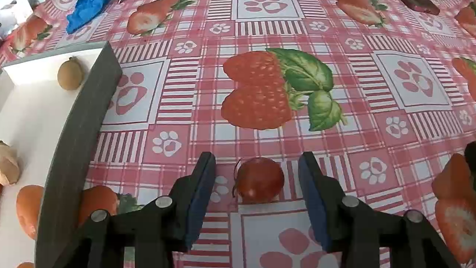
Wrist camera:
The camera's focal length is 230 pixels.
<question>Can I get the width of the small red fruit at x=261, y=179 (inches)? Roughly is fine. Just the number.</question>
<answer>1</answer>
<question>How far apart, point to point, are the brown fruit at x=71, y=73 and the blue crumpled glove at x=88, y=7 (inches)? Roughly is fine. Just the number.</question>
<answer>7</answer>
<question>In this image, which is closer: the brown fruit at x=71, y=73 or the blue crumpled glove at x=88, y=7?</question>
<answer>brown fruit</answer>
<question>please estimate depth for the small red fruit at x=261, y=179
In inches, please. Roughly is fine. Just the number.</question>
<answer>4</answer>
